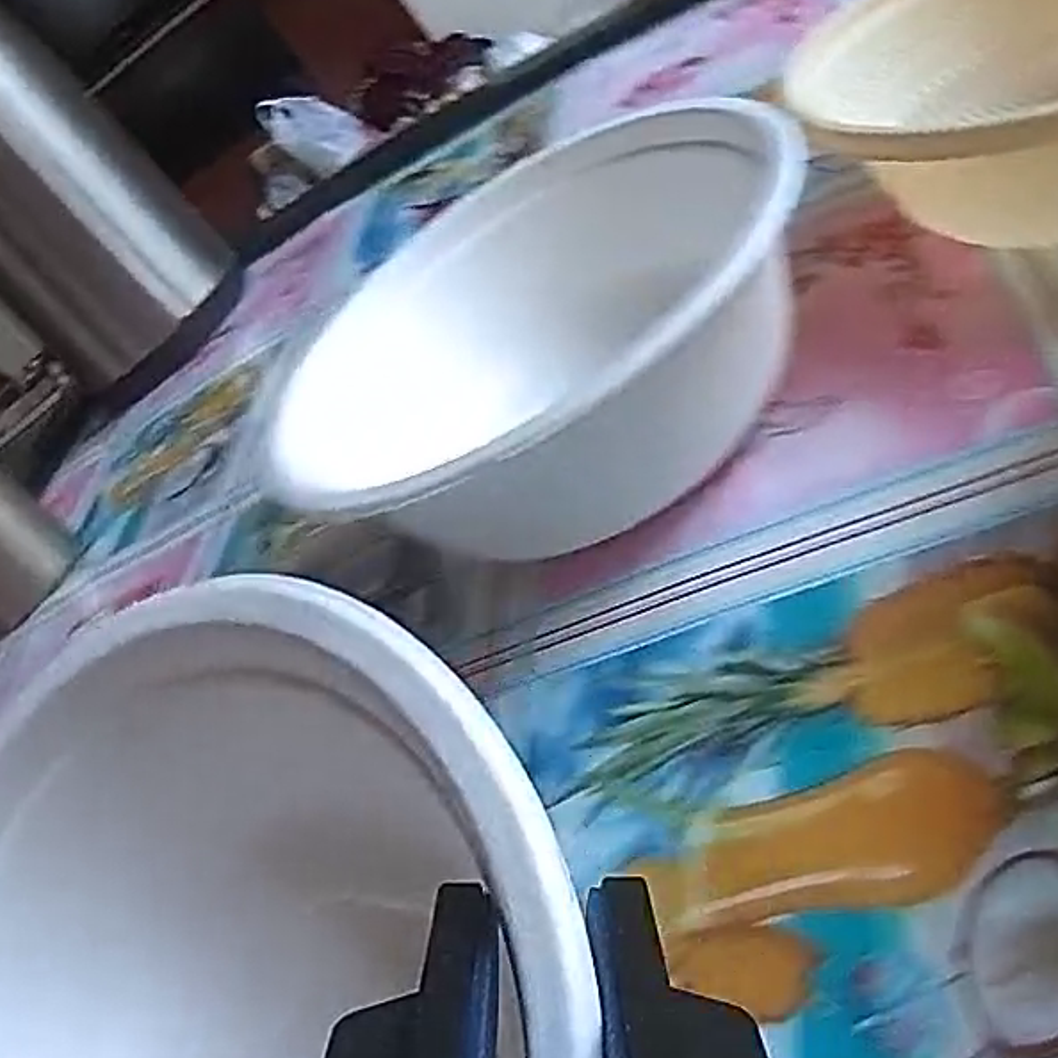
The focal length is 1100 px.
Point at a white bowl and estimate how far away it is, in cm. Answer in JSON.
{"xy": [463, 387], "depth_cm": 31.9}
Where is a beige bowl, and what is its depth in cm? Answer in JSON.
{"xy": [989, 50], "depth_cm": 29.9}
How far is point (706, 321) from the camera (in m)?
0.20
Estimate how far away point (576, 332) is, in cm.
32.2
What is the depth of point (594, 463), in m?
0.22
